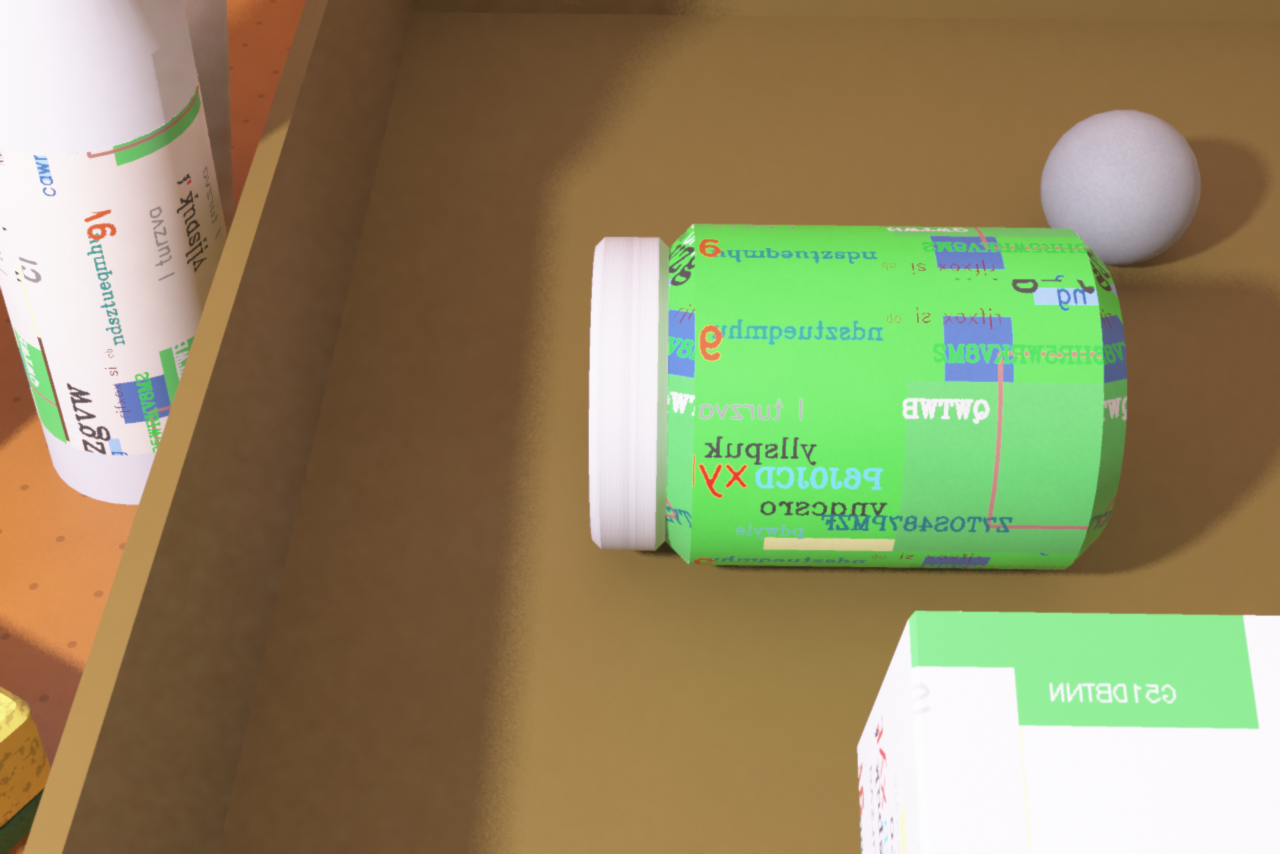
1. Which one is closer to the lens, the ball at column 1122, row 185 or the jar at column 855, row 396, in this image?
The jar
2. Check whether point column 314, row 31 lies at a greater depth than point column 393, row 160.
No
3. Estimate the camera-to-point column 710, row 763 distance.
Around 33.8 centimetres
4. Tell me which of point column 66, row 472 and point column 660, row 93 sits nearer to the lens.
Point column 66, row 472
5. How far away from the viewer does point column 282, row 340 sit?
Around 37.2 centimetres
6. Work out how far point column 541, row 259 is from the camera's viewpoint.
Around 46.2 centimetres
